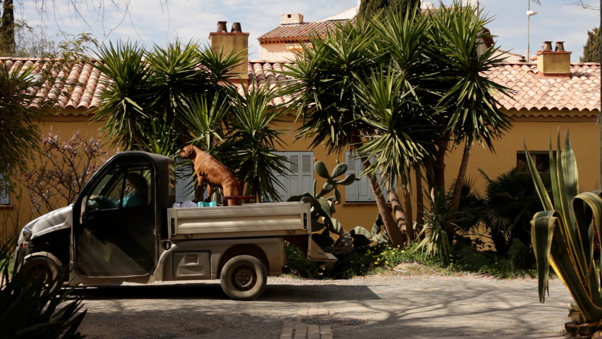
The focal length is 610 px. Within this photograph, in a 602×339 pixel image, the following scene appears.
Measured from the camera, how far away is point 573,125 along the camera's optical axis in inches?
555

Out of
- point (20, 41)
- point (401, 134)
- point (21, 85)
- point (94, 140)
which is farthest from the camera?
point (20, 41)

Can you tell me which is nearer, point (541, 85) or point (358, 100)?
point (358, 100)

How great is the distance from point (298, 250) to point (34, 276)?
20.9 feet

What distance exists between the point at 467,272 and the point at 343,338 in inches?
204

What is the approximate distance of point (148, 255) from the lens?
7.20 m

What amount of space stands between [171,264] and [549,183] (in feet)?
21.6

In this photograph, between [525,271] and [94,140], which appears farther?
[94,140]

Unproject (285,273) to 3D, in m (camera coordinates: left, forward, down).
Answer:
(0.25, 9.95, 1.70)

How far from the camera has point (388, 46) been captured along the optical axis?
1030cm

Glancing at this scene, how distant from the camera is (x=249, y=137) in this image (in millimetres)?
9961

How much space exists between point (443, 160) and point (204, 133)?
14.6 feet

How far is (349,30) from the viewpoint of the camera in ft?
35.3

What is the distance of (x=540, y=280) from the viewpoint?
4.47 metres

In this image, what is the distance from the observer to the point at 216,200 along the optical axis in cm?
1028

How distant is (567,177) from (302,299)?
378 cm

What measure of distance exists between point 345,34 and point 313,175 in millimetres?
3985

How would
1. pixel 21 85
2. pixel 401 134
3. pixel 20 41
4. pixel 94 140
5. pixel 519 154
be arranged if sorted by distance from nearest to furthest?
1. pixel 21 85
2. pixel 401 134
3. pixel 94 140
4. pixel 519 154
5. pixel 20 41

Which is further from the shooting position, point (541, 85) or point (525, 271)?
point (541, 85)

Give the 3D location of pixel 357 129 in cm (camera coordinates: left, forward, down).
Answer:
(-101, 1076, -71)

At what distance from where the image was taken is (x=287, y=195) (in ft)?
45.3

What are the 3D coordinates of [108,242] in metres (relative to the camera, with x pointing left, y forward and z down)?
(2.27, 7.16, 0.86)

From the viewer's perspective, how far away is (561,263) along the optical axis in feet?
16.5
